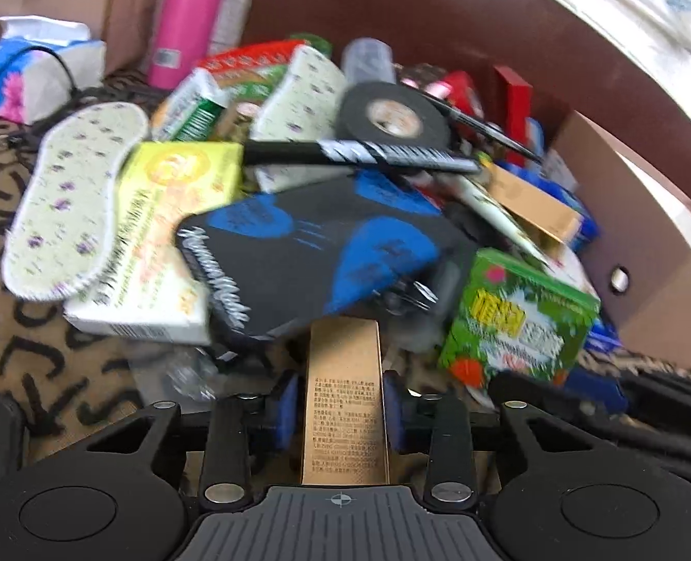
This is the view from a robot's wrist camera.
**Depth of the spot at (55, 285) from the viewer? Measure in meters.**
0.127

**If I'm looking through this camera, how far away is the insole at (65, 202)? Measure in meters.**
0.157

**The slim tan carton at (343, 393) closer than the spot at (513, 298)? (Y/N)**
Y

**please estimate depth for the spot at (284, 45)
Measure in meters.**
0.309

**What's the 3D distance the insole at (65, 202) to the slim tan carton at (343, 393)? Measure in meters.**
0.166

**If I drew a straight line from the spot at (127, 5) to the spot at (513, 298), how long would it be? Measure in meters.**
0.426

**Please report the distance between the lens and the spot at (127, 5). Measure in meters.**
0.268

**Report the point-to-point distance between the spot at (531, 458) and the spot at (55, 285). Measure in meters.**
0.173

